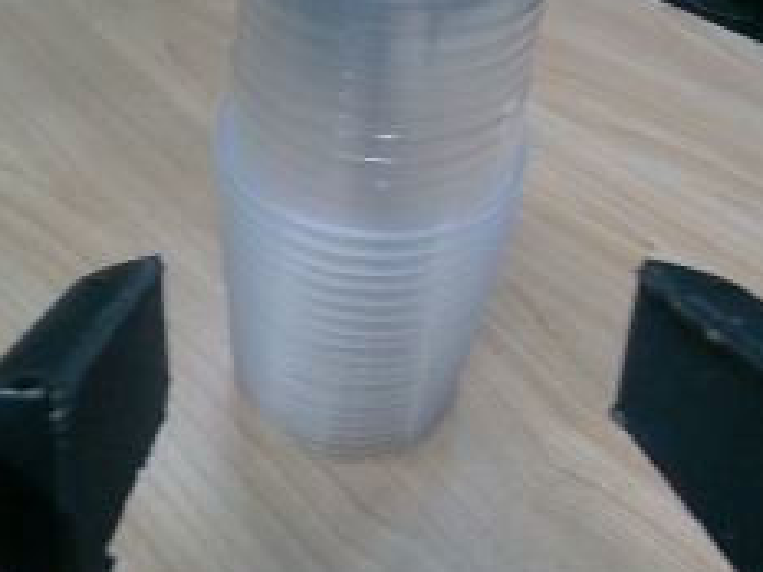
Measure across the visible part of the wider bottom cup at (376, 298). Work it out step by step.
Actual size ≈ 6.4 cm
Edges: (226, 273), (483, 316)
Size in the image = √((483 − 226)² + (316 − 273)²) = 261 px
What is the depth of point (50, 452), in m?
0.068
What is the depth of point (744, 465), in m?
0.075
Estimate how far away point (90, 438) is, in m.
0.073
